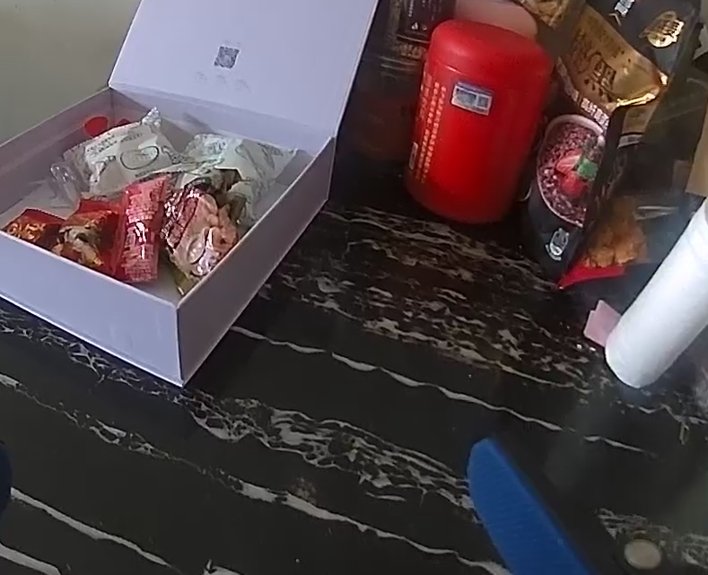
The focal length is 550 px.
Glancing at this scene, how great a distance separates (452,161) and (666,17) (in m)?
0.207

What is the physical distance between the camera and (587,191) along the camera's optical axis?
389 mm

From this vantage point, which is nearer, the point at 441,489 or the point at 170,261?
the point at 441,489

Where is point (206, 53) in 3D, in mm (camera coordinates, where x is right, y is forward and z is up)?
(-121, 437, 205)

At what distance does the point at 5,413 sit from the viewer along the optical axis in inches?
9.88

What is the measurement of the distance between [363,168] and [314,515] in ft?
1.119

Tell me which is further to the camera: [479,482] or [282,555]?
[282,555]

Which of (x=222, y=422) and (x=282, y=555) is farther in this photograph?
(x=222, y=422)

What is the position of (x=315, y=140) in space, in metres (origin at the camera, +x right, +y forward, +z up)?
(-0.028, 0.428, 0.117)

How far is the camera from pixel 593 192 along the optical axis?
1.277ft

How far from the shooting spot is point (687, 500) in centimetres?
28.4

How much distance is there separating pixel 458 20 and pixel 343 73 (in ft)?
0.369

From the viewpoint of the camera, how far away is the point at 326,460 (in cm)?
27.5

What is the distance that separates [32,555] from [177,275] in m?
0.196

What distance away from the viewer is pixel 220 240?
1.073 ft

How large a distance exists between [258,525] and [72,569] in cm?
9.0

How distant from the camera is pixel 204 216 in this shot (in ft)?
1.073

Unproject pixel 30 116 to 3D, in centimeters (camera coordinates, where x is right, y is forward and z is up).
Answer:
(-51.1, 74.8, 28.2)

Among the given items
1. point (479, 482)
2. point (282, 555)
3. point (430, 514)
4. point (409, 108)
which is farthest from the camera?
point (409, 108)

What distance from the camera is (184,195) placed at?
0.333 metres

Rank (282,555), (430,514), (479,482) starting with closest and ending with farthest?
(479,482)
(282,555)
(430,514)

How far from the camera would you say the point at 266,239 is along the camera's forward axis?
0.343 meters

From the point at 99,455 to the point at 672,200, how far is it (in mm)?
476
